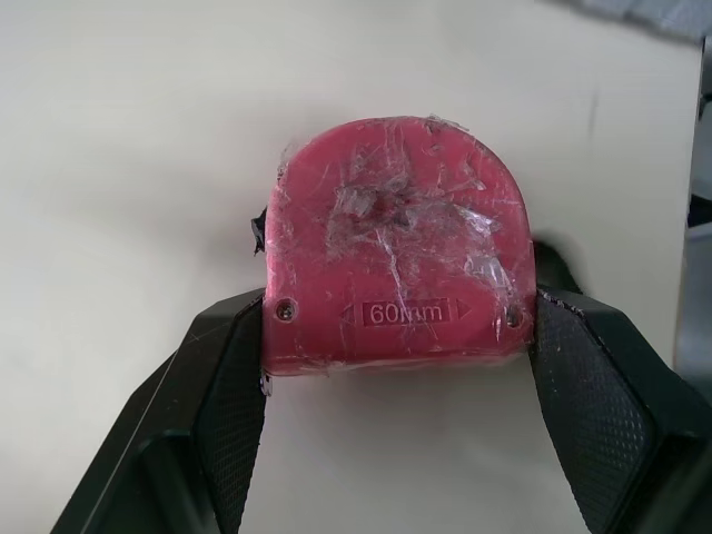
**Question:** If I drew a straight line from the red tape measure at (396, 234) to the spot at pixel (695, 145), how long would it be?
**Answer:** 0.106 metres

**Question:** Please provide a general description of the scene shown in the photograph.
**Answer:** Two dark gripper jaws hold a red object with a rounded top above a pale, flat surface. The object's face is covered with scuffed, peeling clear film and bears a raised marking. Parts of some grey items are visible beyond the surface at the right side of the view.

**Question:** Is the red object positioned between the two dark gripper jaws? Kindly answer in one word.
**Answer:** Yes

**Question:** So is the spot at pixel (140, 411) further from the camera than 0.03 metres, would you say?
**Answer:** yes

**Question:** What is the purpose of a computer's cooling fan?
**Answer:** A cooling fan moves air through a computer to carry heat away from its components.

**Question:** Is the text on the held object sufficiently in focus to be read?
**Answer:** Yes, the text is sufficiently in focus to be read as "60mm".

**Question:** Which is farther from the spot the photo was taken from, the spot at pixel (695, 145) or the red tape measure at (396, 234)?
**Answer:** the spot at pixel (695, 145)

